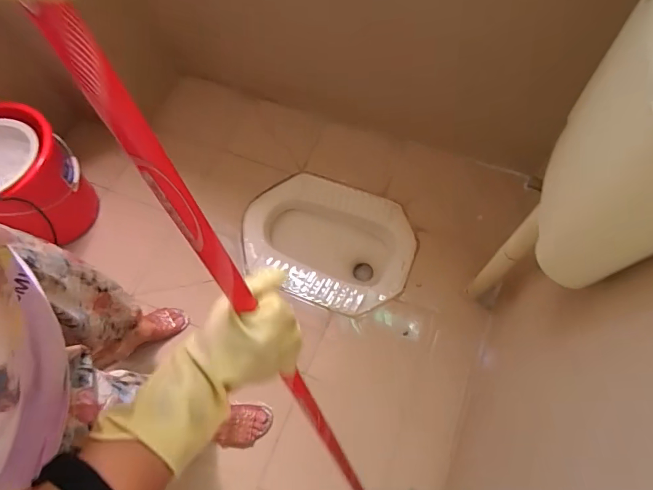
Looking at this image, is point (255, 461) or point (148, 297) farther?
point (148, 297)

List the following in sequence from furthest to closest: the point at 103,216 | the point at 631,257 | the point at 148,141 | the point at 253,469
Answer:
the point at 103,216
the point at 253,469
the point at 631,257
the point at 148,141

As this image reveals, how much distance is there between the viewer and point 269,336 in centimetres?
36.4

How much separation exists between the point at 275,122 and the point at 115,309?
0.923 m

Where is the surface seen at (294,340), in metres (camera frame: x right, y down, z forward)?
(-0.031, 0.094, 0.397)

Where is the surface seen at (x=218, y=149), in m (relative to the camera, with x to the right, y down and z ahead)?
(-0.379, -0.335, 1.422)

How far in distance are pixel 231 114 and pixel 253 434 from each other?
1050 mm

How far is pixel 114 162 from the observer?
1.402 meters

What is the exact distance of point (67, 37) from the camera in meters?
0.208

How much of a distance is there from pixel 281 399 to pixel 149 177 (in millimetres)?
948

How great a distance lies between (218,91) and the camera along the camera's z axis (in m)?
1.467

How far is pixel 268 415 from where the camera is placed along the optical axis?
1079mm

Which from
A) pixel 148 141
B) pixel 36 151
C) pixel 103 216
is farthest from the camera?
pixel 103 216

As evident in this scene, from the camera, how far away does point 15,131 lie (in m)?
1.116

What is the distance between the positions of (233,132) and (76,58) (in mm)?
1272

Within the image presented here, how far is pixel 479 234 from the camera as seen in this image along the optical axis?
1.264 metres

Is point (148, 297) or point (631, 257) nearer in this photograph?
point (631, 257)

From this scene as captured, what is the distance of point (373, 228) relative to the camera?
1.345 m

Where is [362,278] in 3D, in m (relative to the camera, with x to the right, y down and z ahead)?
(0.131, 0.120, 1.446)

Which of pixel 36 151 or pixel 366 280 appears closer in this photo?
pixel 36 151

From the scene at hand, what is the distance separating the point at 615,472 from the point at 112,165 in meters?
1.579

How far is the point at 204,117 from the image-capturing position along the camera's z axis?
1435 mm

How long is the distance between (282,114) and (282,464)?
44.11 inches
